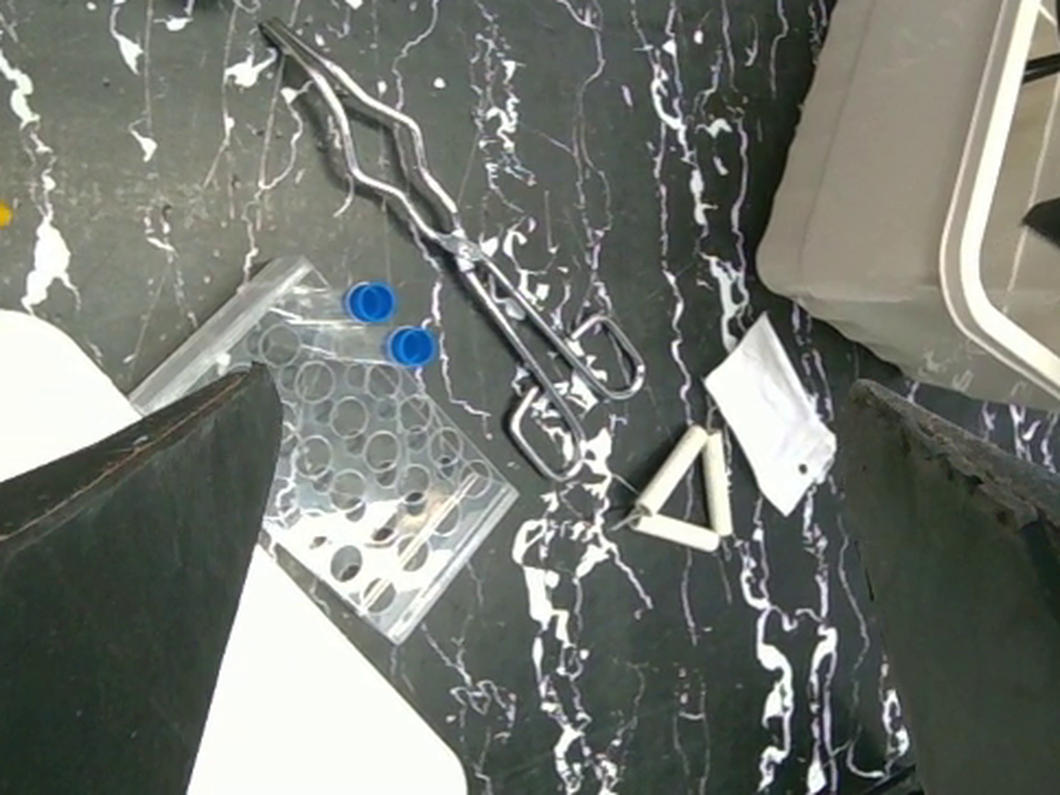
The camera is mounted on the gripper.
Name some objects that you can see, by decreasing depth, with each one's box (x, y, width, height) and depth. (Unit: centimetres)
1. white paper piece: [707, 318, 130, 197], 51.5 cm
2. metal crucible tongs: [261, 20, 385, 462], 44.0 cm
3. blue cap: [385, 326, 53, 42], 30.8 cm
4. blue cap: [344, 283, 52, 41], 30.2 cm

